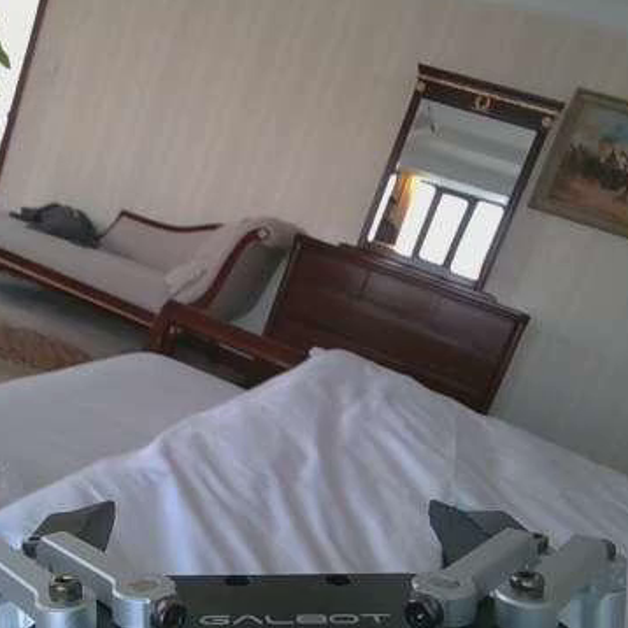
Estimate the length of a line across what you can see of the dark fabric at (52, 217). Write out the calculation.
True span ~ 45.6 cm
Edge pixels: (23, 207), (96, 233)
Span in the image = sqrt((96 - 23)**2 + (233 - 207)**2) = 77 px
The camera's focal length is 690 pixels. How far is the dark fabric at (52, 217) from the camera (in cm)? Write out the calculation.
Depth = focal length * true span / span in the image = 690 * 45.6 / 77 = 408.6 cm
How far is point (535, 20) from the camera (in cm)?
332.7
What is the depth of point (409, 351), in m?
3.227
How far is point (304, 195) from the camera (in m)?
3.771
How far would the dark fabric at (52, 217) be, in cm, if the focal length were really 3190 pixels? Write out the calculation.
Depth = focal length * true span / span in the image = 3190 * 45.6 / 77 = 1889.1 cm
